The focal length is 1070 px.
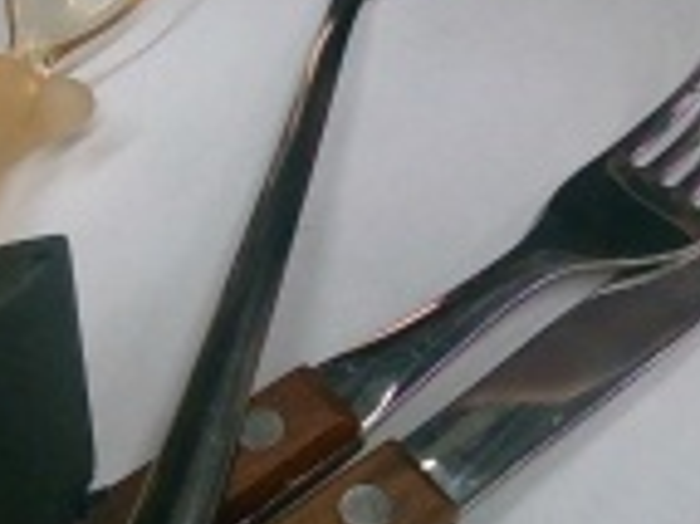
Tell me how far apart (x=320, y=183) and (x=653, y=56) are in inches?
2.65

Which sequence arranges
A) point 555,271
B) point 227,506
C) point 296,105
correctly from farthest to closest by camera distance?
point 296,105 > point 555,271 > point 227,506

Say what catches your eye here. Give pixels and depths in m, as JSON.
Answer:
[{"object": "metal spoon", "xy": [301, 149], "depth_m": 0.169}, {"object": "knife", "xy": [643, 325], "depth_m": 0.150}, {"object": "fork", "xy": [668, 168], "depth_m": 0.169}]

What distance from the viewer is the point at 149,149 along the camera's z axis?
0.577 feet

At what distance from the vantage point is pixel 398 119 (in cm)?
17.9

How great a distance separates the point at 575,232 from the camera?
0.522 ft

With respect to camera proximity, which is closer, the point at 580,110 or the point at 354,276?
the point at 354,276

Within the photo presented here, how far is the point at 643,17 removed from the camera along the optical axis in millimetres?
195

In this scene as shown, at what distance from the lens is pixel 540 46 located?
0.624 ft

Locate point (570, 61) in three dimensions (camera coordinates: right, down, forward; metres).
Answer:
(0.040, -0.036, 0.188)

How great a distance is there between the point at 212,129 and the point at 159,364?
44mm

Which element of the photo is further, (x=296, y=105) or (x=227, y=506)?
(x=296, y=105)

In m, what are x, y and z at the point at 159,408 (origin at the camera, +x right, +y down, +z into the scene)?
(-0.025, 0.019, 0.148)

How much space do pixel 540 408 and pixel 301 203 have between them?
0.161ft

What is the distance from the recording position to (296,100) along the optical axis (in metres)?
0.178

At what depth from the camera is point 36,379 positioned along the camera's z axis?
3.17 inches

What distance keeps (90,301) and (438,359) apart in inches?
1.99

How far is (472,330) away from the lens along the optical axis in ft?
0.494
